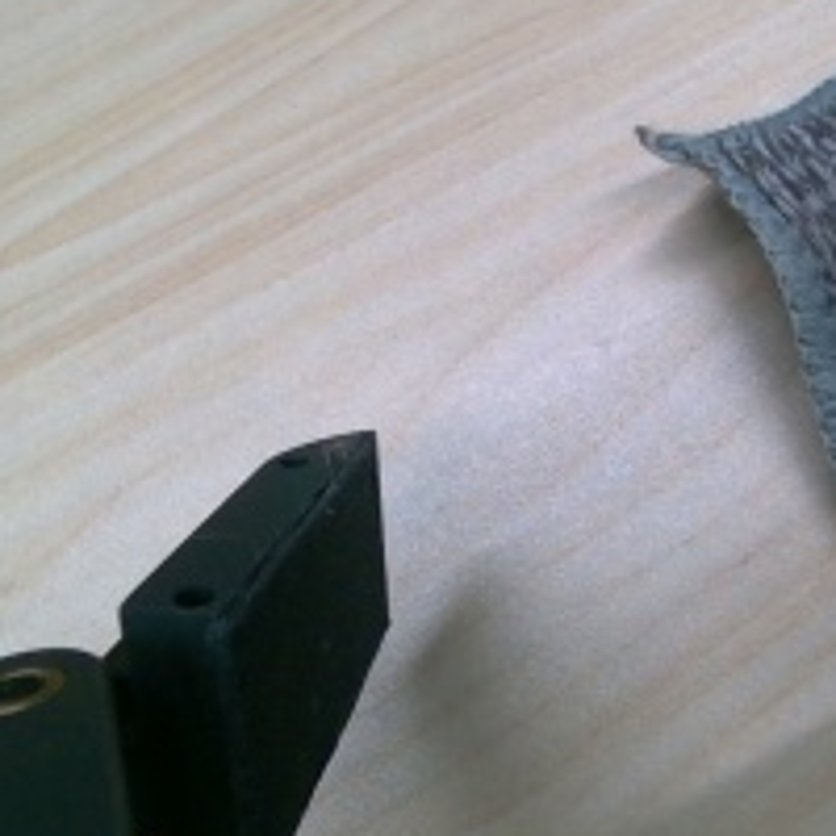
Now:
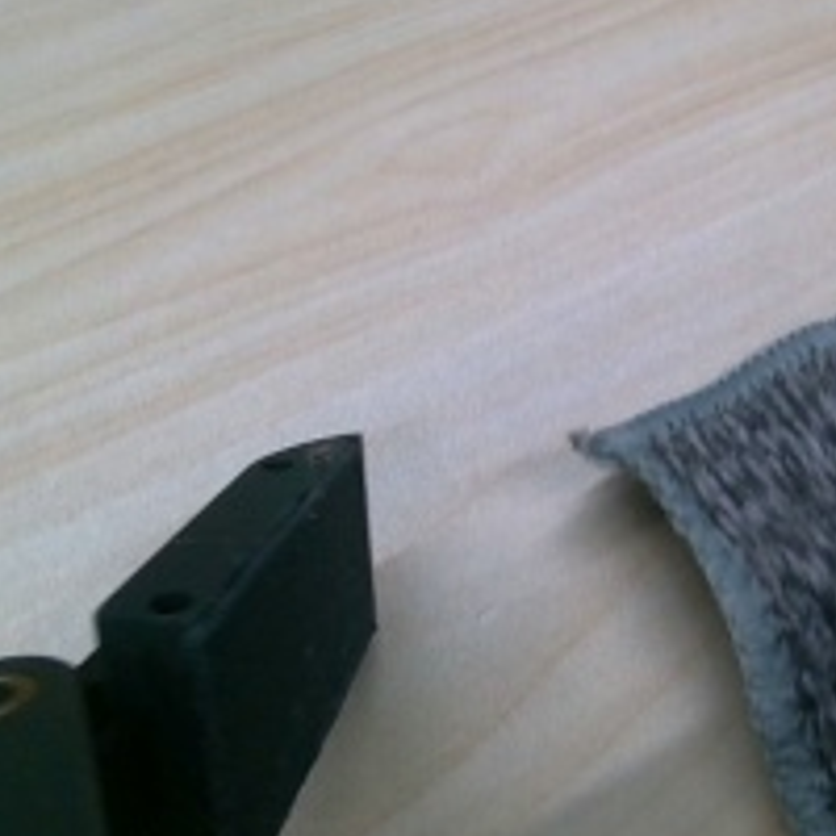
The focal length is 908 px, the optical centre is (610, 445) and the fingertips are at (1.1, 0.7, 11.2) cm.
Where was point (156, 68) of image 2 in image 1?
out of view
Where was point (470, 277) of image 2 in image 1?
[590, 64]
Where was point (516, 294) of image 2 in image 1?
[631, 74]
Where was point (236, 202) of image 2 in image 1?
[385, 29]
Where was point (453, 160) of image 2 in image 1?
out of view
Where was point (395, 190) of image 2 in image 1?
[519, 0]
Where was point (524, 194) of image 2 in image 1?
out of view
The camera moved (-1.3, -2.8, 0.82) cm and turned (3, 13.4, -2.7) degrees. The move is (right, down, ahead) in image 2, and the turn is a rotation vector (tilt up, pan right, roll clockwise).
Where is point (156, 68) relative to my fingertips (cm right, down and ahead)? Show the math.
Same point in image 1: out of view, so can't triangulate
Depth by eye: about 13.9 cm
Right of the camera = (x - centre x) * depth / focal length = (156 - 610) * 13.9 / 908 = -7.0 cm
Down from the camera = (y - centre y) * depth / focal length = (68 - 445) * 13.9 / 908 = -5.8 cm
From the fingertips = (right, down, depth) - fingertips = (-7.0, -5.8, 13.9) - (1.1, 0.7, 11.2) = (-8.1, -6.5, 2.7) cm
Between the fingers? no
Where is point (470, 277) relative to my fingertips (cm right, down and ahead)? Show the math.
Same point in image 1: (590, 64)
Lens distortion: small
Without the rotation = (590, 64) rotated by (-3, -13.4, 2.7) degrees = (393, 103)
Shift in y = 103 - 277 = -174 px
Pixels from centre = 103 - 445 = -342 px
Depth = (focal length * move down - pixels from centre * move ahead) / shift = (908 * (-2.8) - (-342) * 0.82) / (-174) = (-2542.4 - (-280.44)) / (-174) = -2261.96 / (-174) = 13.0 cm
Right of the camera = (x - centre x) * depth / focal length = (470 - 610) * 13.0 / 908 = -2.0 cm
Down from the camera = (y - centre y) * depth / focal length = (277 - 445) * 13.0 / 908 = -2.4 cm
From the fingertips = (right, down, depth) - fingertips = (-2.0, -2.4, 13.0) - (1.1, 0.7, 11.2) = (-3.1, -3.1, 1.8) cm
Between the fingers? no
